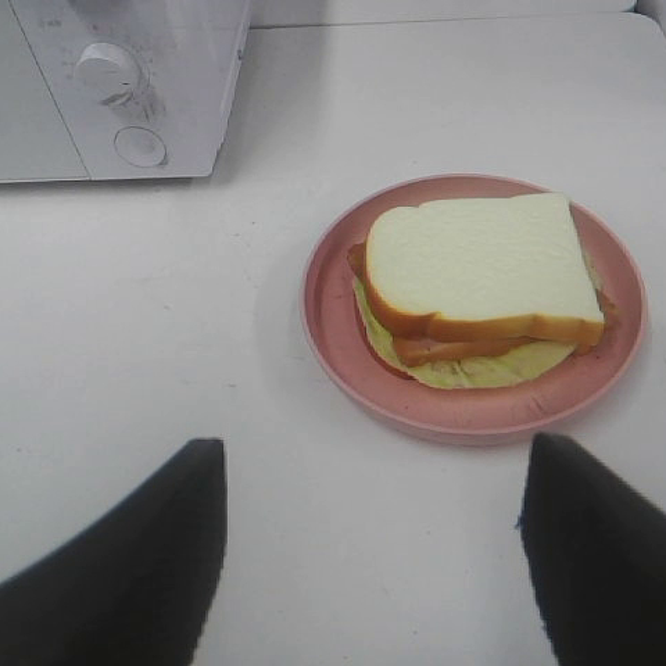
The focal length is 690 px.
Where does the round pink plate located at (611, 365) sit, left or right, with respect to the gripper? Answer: right
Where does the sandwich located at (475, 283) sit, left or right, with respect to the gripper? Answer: right
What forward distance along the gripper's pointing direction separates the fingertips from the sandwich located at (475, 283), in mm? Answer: 275
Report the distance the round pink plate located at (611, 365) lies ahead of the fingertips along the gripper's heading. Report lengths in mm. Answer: 262
